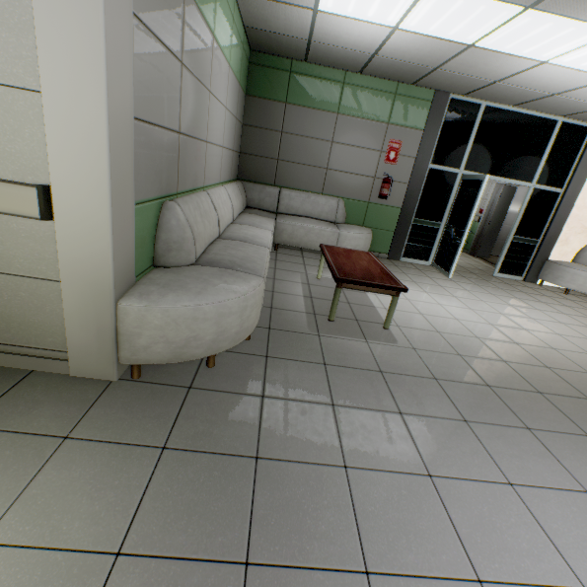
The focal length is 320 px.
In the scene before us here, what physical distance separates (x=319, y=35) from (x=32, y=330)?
5026mm

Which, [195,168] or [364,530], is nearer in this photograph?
[364,530]

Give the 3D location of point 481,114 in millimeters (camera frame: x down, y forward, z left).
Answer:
(-3456, 6114, -3649)

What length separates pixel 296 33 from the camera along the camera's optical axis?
4.53m

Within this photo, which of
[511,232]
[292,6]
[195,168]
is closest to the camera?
[195,168]

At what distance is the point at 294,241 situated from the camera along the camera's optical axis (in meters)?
5.96

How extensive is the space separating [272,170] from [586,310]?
652cm

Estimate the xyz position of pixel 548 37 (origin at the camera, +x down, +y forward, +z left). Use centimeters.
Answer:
(-282, 348, -281)

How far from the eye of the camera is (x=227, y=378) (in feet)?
7.59

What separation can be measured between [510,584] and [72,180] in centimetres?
279

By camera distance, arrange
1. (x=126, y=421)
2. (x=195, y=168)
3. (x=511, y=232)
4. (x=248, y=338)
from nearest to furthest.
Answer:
(x=126, y=421), (x=248, y=338), (x=195, y=168), (x=511, y=232)

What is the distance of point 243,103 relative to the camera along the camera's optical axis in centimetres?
572

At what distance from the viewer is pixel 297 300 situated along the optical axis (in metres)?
3.92

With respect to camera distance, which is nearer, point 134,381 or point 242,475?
point 242,475

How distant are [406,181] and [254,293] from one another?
17.6 ft

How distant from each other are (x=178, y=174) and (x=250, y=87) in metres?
4.11

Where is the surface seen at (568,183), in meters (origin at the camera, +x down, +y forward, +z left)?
(-2.27, 6.56, -5.72)

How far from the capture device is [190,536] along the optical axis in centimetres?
133

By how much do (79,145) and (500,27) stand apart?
4.42 m

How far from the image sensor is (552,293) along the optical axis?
6.70 m

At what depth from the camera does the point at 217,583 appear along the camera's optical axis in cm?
120

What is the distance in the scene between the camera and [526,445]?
220 centimetres
